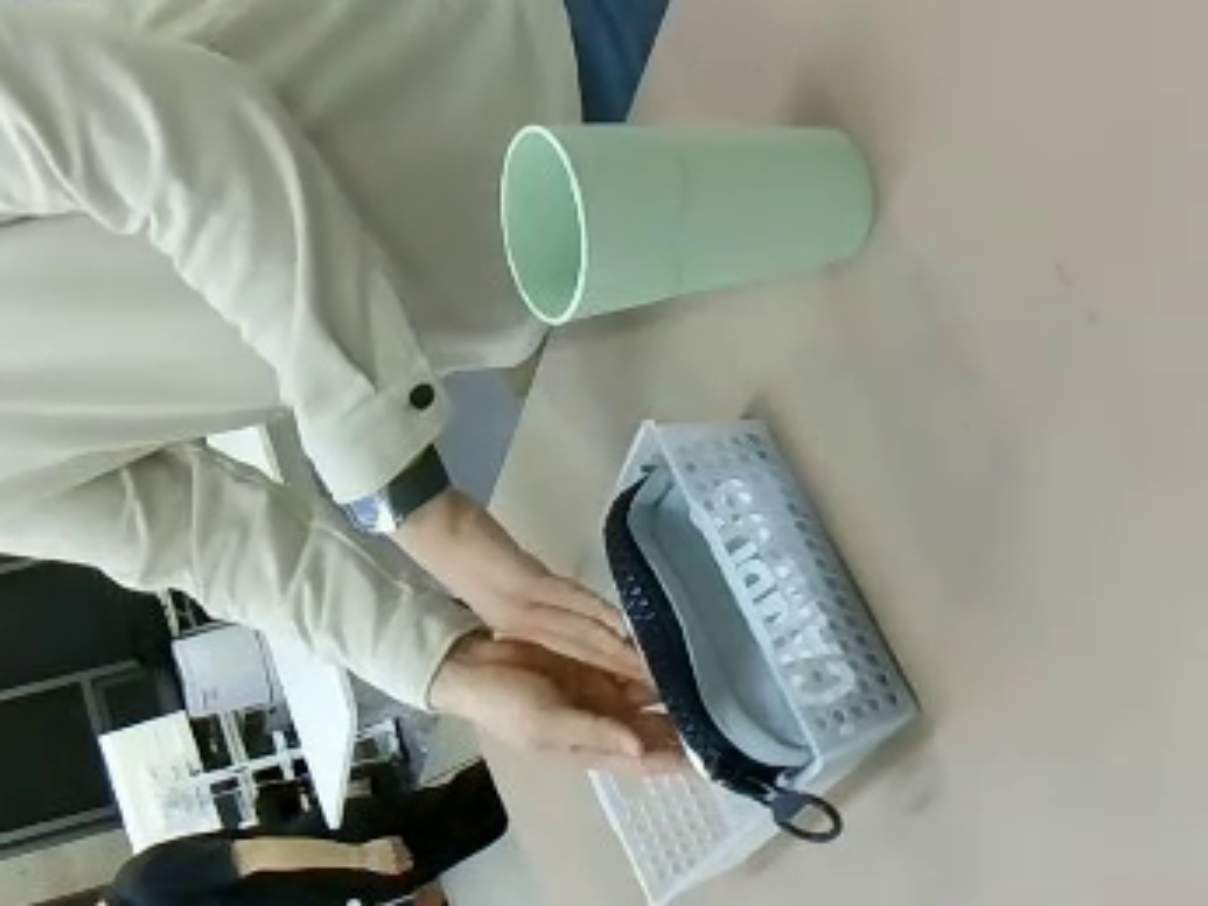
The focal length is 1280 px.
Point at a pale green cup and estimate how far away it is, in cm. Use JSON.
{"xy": [621, 218], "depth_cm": 47.0}
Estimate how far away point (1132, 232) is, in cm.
43.5
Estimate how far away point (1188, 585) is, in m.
0.451
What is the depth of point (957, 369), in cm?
53.2
